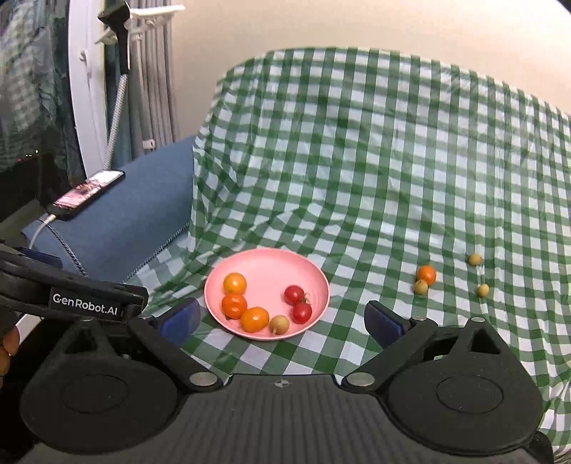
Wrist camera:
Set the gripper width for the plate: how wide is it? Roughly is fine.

20 cm

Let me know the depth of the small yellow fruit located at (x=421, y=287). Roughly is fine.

43 cm

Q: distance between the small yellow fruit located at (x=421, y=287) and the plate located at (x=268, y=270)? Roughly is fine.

28 cm

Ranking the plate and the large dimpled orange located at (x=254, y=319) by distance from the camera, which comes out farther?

the plate

